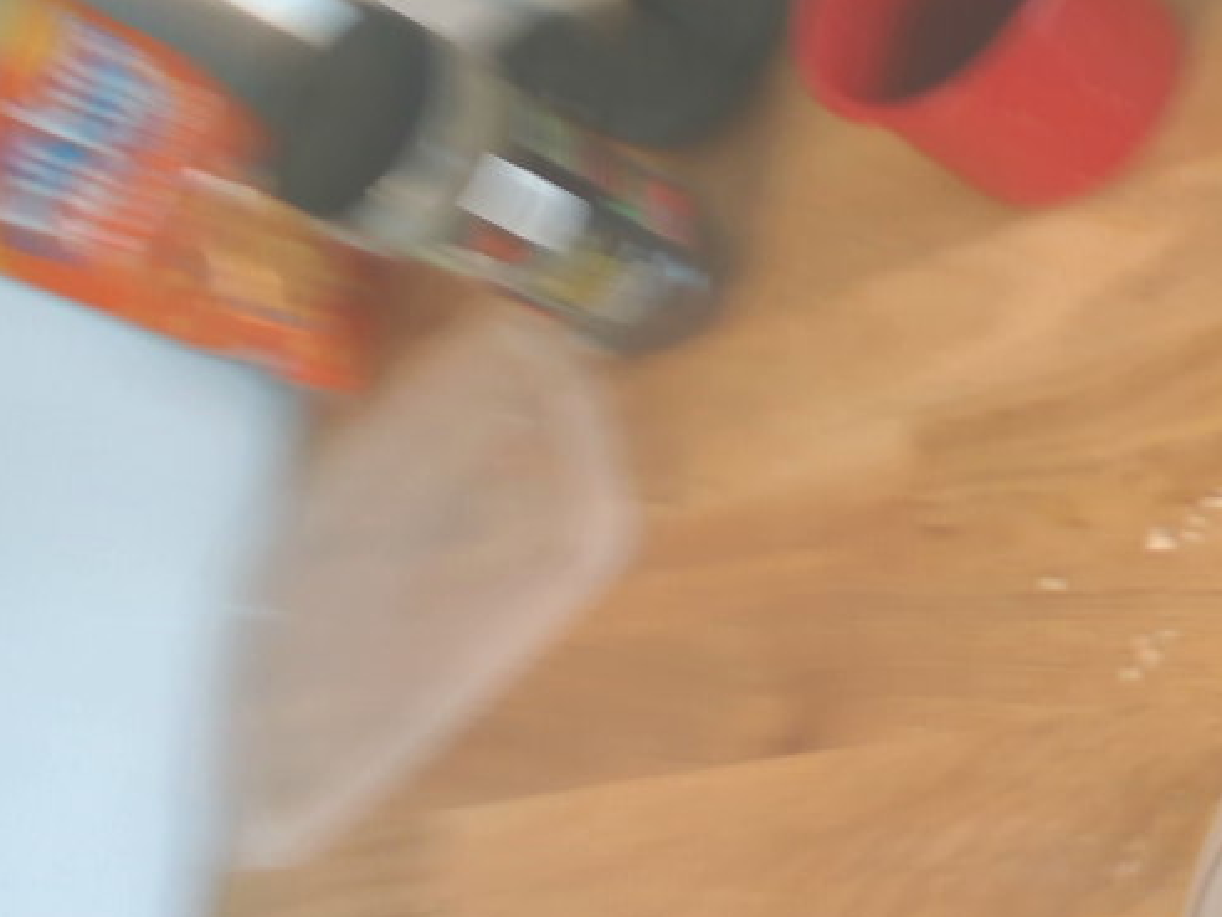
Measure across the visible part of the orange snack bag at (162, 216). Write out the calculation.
Real size ~ 10.2 cm
Edge pixels: (126, 317), (212, 82)
Size in the image = sqrt((212 - 126)**2 + (317 - 82)**2) = 250 px
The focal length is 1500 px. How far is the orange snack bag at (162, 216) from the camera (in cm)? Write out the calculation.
Distance from the camera = focal length * real size / size in the image = 1500 * 10.2 / 250 = 61.2 cm
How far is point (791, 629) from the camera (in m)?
0.446
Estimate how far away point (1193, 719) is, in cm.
36.2
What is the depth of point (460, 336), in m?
0.602
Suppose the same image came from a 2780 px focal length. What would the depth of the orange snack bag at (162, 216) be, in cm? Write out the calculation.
Distance from the camera = focal length * real size / size in the image = 2780 * 10.2 / 250 = 113.4 cm
